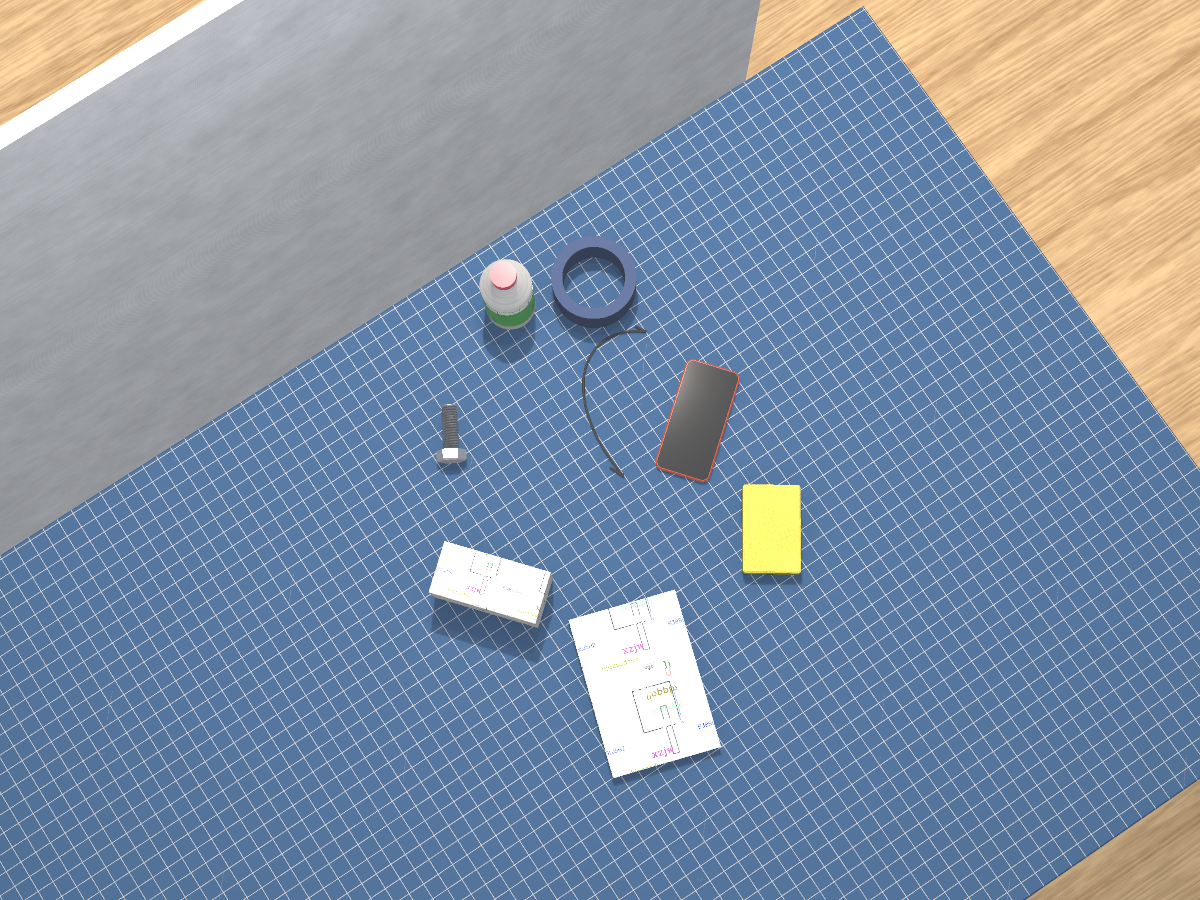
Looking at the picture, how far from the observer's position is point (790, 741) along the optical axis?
2095mm

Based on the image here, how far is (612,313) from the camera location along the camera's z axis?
2.133m

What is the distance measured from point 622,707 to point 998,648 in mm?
452

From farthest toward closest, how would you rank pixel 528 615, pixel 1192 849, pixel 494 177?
pixel 1192 849
pixel 494 177
pixel 528 615

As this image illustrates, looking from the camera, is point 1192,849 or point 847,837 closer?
point 847,837

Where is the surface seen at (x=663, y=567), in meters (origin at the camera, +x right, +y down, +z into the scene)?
(0.076, 0.141, 2.130)

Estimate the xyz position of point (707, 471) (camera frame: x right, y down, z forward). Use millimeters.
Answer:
(129, 26, 2140)

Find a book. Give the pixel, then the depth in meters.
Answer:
[644, 683], 2.093 meters

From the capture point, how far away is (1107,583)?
2121 mm

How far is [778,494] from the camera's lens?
211.9 cm

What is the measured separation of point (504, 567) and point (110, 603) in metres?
0.484

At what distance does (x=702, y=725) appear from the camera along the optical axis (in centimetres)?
208.4

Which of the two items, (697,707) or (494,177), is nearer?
(697,707)

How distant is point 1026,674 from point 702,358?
0.540 meters

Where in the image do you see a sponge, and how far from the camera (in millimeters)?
(771, 529), 2112 millimeters

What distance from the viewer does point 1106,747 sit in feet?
6.856

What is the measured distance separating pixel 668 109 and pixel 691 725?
115.1cm

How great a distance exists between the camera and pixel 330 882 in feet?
6.803

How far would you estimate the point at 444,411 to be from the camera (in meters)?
2.142
